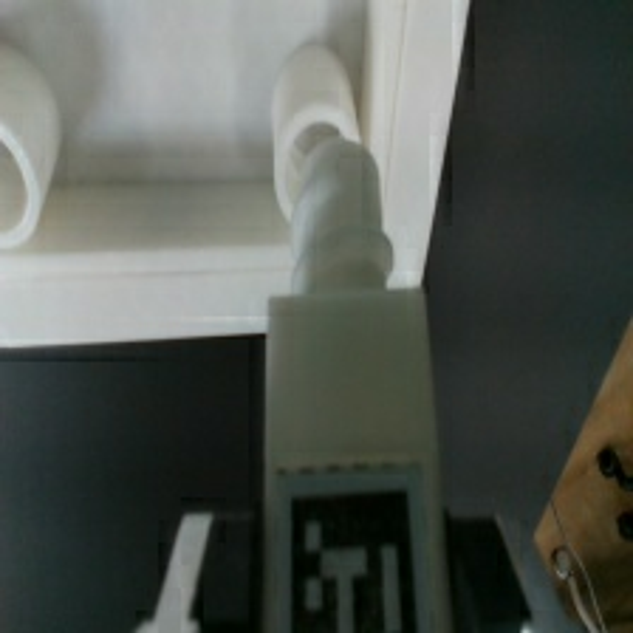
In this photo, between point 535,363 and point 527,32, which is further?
point 535,363

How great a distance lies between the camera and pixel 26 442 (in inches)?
9.56

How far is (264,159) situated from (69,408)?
0.135 m

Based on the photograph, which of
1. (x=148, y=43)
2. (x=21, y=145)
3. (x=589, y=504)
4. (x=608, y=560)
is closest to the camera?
(x=21, y=145)

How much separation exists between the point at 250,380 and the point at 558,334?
0.174 metres

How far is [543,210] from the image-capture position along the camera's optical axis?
21.8cm

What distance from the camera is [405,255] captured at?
184mm

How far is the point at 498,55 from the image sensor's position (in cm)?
18.4

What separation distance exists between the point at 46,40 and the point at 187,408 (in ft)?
0.403

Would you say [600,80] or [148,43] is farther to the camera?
[600,80]

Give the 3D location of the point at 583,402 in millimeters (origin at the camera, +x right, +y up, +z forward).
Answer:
(166, -32, 284)

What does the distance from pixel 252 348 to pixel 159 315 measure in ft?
0.200

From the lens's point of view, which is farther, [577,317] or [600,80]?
[577,317]

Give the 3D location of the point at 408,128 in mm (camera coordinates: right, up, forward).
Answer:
(31, 37, 160)

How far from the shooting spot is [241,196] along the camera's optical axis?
178 millimetres

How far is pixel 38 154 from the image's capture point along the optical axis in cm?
15.3

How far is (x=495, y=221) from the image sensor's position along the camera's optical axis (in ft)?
0.713

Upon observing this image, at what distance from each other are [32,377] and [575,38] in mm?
265

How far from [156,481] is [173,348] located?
0.218 feet

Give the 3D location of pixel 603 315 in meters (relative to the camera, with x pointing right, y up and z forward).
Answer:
(0.159, -0.001, 0.252)

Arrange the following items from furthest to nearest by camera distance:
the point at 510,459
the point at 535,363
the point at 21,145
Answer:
the point at 510,459 → the point at 535,363 → the point at 21,145

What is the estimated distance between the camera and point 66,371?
22.6 centimetres

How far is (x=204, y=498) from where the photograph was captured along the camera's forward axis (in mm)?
282
